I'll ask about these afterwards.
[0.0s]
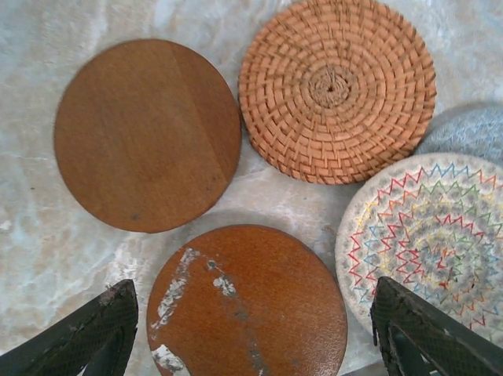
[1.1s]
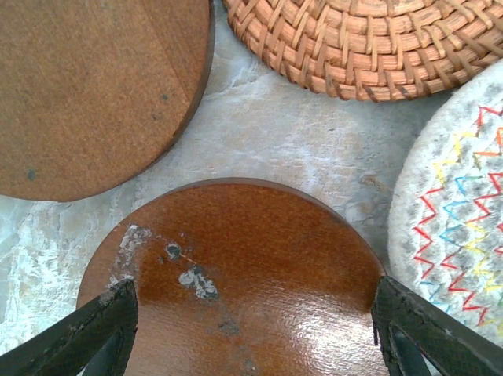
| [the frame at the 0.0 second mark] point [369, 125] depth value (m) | 0.167 |
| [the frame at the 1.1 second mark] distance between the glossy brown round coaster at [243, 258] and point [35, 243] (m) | 0.079 |
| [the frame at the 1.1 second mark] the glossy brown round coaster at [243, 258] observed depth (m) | 0.096 |
